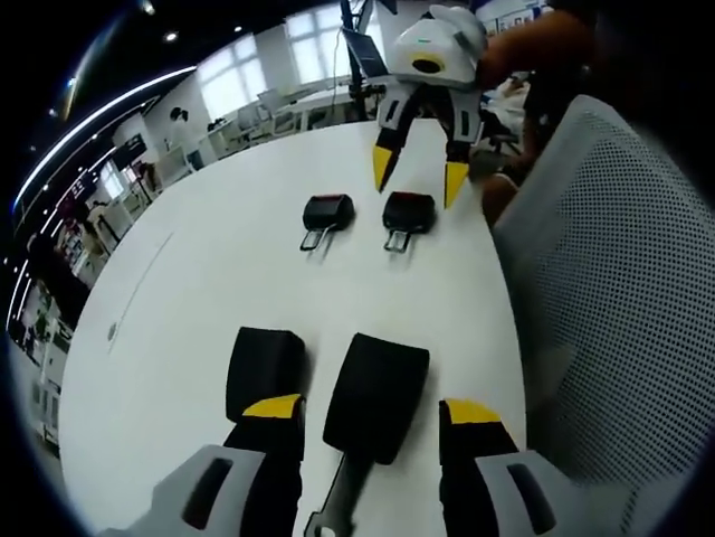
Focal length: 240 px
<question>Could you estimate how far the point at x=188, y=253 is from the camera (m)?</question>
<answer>0.290 m.</answer>
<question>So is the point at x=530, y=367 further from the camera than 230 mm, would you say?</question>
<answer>no</answer>
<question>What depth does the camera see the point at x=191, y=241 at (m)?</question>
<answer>About 0.310 m.</answer>
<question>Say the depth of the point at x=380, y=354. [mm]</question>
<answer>Roughly 136 mm.</answer>
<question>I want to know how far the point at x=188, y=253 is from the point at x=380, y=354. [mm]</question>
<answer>Roughly 336 mm in a straight line.</answer>
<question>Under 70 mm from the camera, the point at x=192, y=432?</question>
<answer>no</answer>
